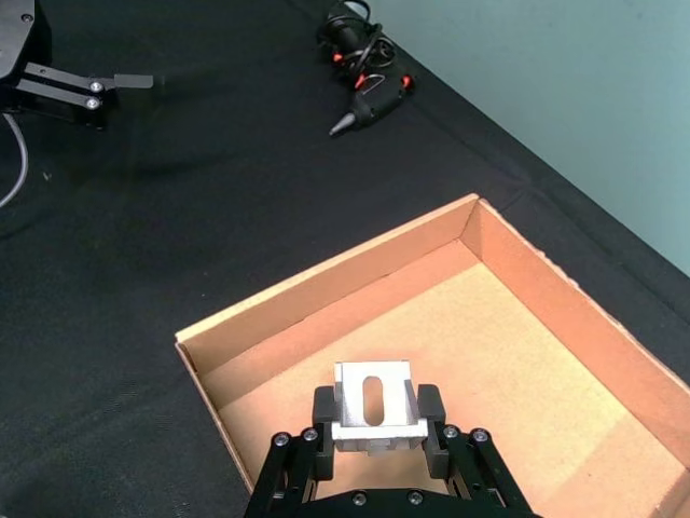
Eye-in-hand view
<question>what is distance of the spot at 228,73 to the camera
I need it in mm. Reply in plain English.</question>
<answer>That's 395 mm.</answer>
<question>Tell me which of the spot at 364,117 and the spot at 225,30 sits nearer to the lens. Reply in plain English.</question>
<answer>The spot at 364,117 is closer.</answer>
<question>Camera-to-spot at 368,343 range (mm)? Reply in plain English.</question>
<answer>Somewhere near 246 mm.</answer>
<question>With the spot at 275,329 as zero, what's the depth of the spot at 470,253 (mm)? Reply in plain English.</question>
<answer>Something like 60 mm.</answer>
